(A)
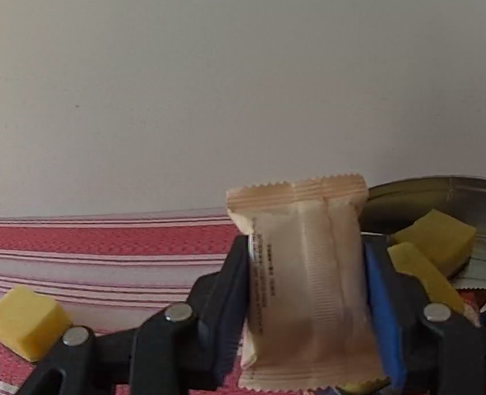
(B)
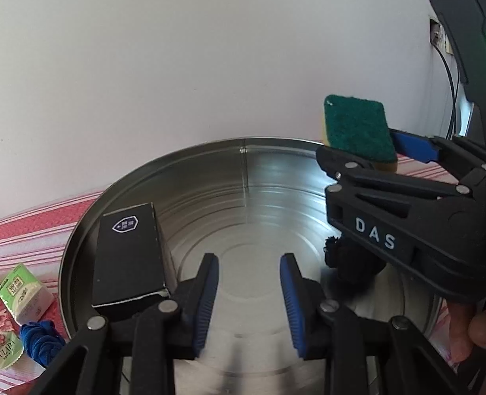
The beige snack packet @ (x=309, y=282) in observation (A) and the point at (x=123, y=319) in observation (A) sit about 21.0 cm from each other.
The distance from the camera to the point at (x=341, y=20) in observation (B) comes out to 30.4 cm.
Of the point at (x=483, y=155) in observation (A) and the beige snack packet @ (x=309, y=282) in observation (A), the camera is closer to the beige snack packet @ (x=309, y=282) in observation (A).
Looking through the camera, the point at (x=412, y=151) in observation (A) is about 37.2 cm away.
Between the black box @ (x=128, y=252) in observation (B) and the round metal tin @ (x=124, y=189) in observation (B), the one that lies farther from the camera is the round metal tin.
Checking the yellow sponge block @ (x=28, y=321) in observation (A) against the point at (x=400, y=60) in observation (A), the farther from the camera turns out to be the point at (x=400, y=60) in observation (A).
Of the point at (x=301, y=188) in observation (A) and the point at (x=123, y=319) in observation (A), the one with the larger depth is the point at (x=123, y=319) in observation (A).
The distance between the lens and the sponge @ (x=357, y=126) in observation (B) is 12.9 cm.
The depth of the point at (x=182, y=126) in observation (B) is 34.4 cm.
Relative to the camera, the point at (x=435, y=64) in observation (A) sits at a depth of 32.2 cm.
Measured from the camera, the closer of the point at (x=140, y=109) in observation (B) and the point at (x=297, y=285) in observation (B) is the point at (x=297, y=285) in observation (B).
